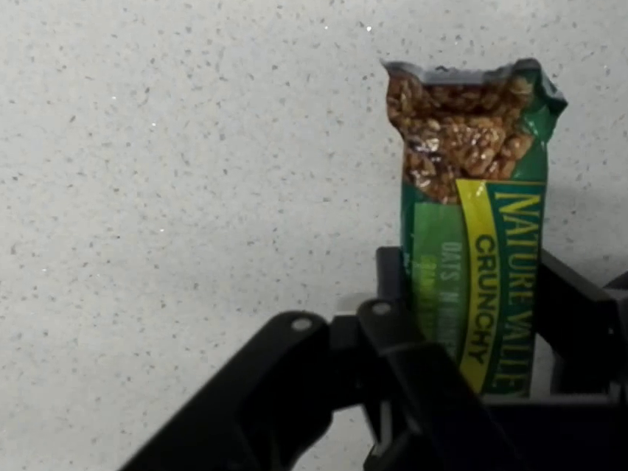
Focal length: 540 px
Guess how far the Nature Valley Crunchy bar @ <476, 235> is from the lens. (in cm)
14.3 centimetres from the camera.

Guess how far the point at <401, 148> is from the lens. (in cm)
25.7 centimetres from the camera.

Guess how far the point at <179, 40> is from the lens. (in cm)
26.1 centimetres from the camera.

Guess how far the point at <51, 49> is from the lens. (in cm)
26.9 centimetres from the camera.

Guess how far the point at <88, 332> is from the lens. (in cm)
29.6 centimetres from the camera.

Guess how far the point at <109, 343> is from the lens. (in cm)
29.6 centimetres from the camera.

